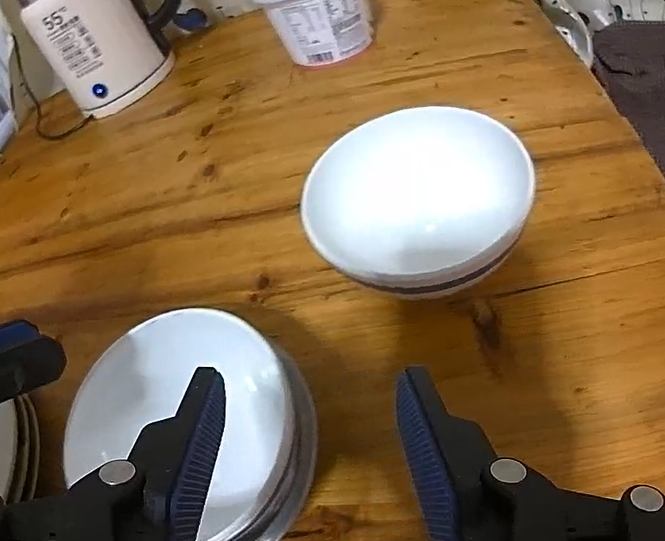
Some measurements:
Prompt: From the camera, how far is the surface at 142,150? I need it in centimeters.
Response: approx. 44.2cm

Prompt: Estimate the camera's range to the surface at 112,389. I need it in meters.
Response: approx. 0.204m

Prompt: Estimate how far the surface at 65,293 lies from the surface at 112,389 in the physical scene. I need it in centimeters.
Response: approx. 19.1cm

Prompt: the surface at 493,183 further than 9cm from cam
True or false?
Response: true

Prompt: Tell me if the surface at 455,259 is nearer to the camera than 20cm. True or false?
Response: false

